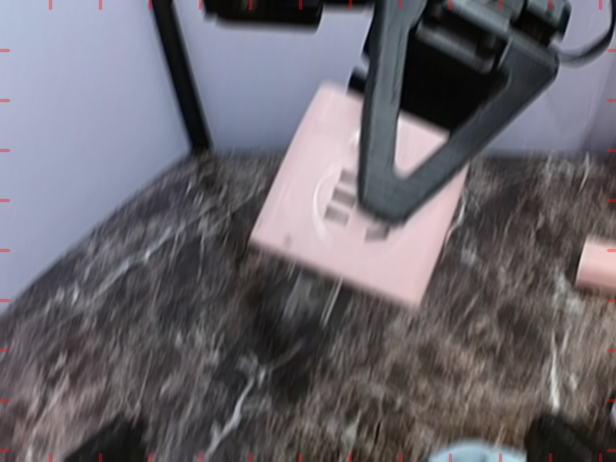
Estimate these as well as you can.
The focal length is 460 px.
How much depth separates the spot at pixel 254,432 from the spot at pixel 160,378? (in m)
The depth gap between the spot at pixel 254,432 and the farther spot at pixel 160,378 is 0.058 meters.
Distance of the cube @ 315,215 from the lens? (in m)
The distance between the camera and the cube @ 315,215 comes out to 0.144 meters.
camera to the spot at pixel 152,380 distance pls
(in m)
From the lens, the spot at pixel 152,380 is about 0.357 meters away.
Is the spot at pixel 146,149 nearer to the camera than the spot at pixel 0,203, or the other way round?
Of the spot at pixel 0,203 and the spot at pixel 146,149, the camera is closer to the spot at pixel 0,203.
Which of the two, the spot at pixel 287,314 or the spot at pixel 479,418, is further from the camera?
Comparing the spot at pixel 287,314 with the spot at pixel 479,418, the object at greater depth is the spot at pixel 287,314.
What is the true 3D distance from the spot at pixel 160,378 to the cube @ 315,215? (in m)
As the crow flies, the spot at pixel 160,378 to the cube @ 315,215 is 0.279 meters.
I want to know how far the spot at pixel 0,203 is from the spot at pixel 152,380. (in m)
The spot at pixel 0,203 and the spot at pixel 152,380 are 0.347 meters apart.
